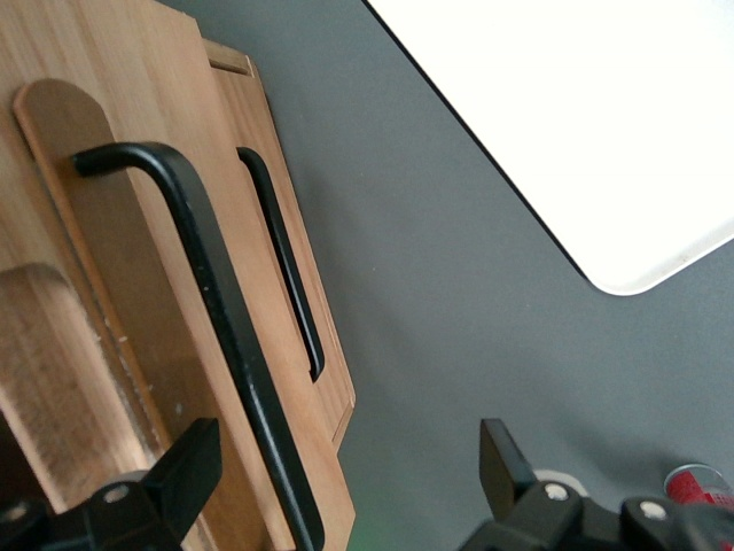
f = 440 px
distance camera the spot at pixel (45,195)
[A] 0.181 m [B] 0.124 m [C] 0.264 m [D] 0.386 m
[B] 0.124 m
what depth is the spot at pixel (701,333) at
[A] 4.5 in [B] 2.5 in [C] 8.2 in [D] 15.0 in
[D] 15.0 in
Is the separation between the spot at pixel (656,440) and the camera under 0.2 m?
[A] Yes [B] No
[B] No
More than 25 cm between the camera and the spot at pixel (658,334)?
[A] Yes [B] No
[A] Yes
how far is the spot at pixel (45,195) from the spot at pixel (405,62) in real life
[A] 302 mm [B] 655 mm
[A] 302 mm
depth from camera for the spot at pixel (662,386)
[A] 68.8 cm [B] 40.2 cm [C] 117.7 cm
[B] 40.2 cm
